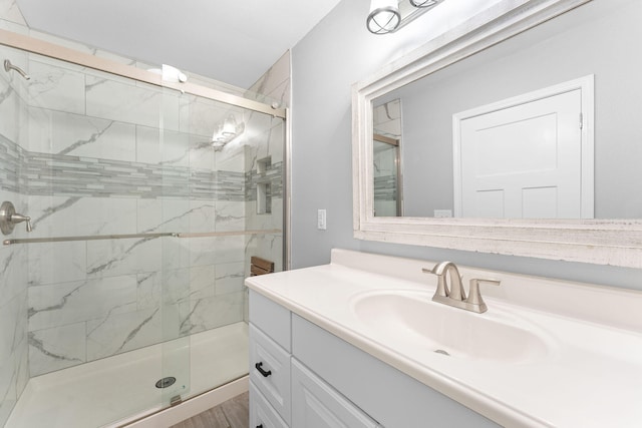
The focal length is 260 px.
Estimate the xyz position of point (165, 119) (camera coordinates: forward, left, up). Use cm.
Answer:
(149, 90, 55)

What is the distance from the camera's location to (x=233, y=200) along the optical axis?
191 centimetres

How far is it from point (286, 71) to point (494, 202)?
157cm

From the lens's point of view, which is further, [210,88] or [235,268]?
[235,268]

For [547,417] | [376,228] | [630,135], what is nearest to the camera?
[547,417]

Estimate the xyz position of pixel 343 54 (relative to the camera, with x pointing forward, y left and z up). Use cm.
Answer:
(134, -12, 83)

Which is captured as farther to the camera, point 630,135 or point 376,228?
point 376,228

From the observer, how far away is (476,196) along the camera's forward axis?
0.85m

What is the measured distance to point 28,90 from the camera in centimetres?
138

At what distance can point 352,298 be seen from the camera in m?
0.82

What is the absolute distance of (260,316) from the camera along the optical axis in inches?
37.9

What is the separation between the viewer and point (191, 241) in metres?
1.65

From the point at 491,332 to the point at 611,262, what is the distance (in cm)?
32

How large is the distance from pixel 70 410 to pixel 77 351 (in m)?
0.37

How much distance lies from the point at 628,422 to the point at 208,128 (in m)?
1.92

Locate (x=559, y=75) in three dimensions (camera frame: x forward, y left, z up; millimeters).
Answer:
(680, -629, 366)

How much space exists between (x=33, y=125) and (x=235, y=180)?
110cm

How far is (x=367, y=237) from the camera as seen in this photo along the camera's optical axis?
119cm

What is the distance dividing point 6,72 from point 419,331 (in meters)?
2.12

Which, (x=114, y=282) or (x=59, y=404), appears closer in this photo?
(x=59, y=404)

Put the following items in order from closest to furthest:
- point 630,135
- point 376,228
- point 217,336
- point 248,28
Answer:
point 630,135, point 376,228, point 248,28, point 217,336

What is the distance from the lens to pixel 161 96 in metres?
1.52

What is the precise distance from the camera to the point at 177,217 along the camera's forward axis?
1557 mm
